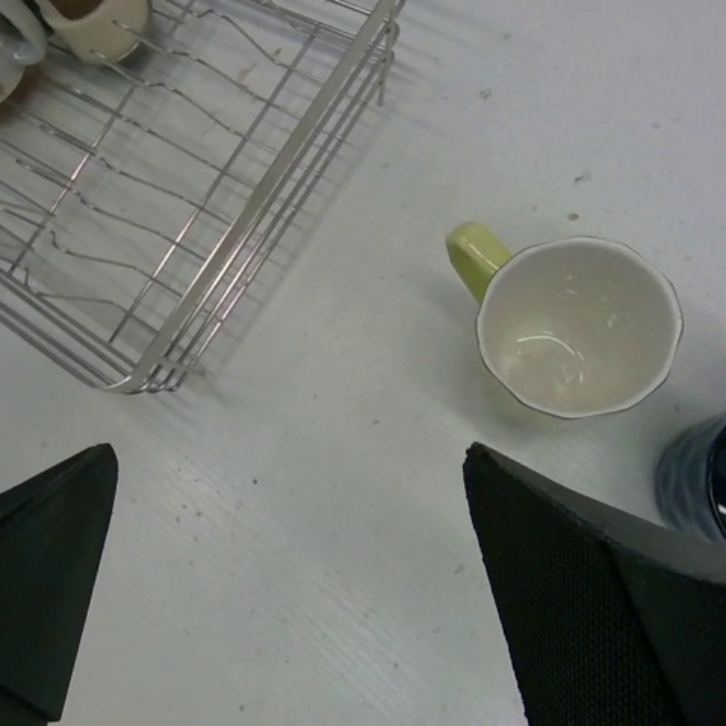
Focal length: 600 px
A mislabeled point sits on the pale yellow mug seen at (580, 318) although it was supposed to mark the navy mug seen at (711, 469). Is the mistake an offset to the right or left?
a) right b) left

b) left

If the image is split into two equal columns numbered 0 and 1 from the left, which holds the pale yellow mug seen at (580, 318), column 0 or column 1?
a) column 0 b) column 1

b) column 1

